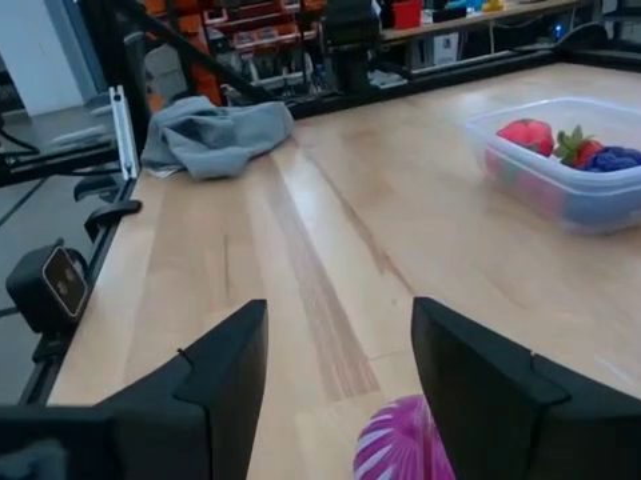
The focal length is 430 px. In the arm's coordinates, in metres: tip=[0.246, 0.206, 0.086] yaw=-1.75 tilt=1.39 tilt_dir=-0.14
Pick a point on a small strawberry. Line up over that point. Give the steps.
Small strawberry: pixel (578, 147)
Where the gripper would land: (371, 470)
Offset right in the image ~ 0.207 m
Offset up in the image ~ 0.260 m
Image right, in the arm's axes = (cos(yaw), sin(yaw)) = (cos(-1.75), sin(-1.75)) = (-0.178, -0.984)
Image up, in the arm's axes = (-sin(yaw), cos(yaw)) = (0.984, -0.178)
Move = offset right * image right + offset up * image up = 0.207 * (-0.178, -0.984) + 0.260 * (0.984, -0.178) = (0.219, -0.250) m
Target = tip + move = (0.246, 0.206) + (0.219, -0.250) = (0.465, -0.044) m
Distance to move = sqrt(0.219**2 + (-0.250)**2) = 0.332 m
Lined up before moving (within 0.02 m)? 0.332 >= 0.02, so no
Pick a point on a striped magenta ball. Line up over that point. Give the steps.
Striped magenta ball: pixel (399, 454)
Where the gripper would land: (371, 470)
Offset right in the image ~ 0.011 m
Offset up in the image ~ 0.002 m
Image right, in the arm's axes = (cos(yaw), sin(yaw)) = (cos(-1.75), sin(-1.75)) = (-0.178, -0.984)
Image up, in the arm's axes = (-sin(yaw), cos(yaw)) = (0.984, -0.178)
Move = offset right * image right + offset up * image up = 0.011 * (-0.178, -0.984) + 0.002 * (0.984, -0.178) = (0.000, -0.011) m
Target = tip + move = (0.246, 0.206) + (0.000, -0.011) = (0.246, 0.195) m
Distance to move = sqrt(0.000**2 + (-0.011)**2) = 0.011 m
Lined up before moving (within 0.02 m)? 0.011 < 0.02, so yes
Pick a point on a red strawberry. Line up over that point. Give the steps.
Red strawberry: pixel (528, 132)
Where the gripper would land: (371, 470)
Offset right in the image ~ 0.173 m
Offset up in the image ~ 0.277 m
Image right, in the arm's axes = (cos(yaw), sin(yaw)) = (cos(-1.75), sin(-1.75)) = (-0.178, -0.984)
Image up, in the arm's axes = (-sin(yaw), cos(yaw)) = (0.984, -0.178)
Move = offset right * image right + offset up * image up = 0.173 * (-0.178, -0.984) + 0.277 * (0.984, -0.178) = (0.242, -0.220) m
Target = tip + move = (0.246, 0.206) + (0.242, -0.220) = (0.488, -0.014) m
Distance to move = sqrt(0.242**2 + (-0.220)**2) = 0.327 m
Lined up before moving (within 0.02 m)? 0.327 >= 0.02, so no
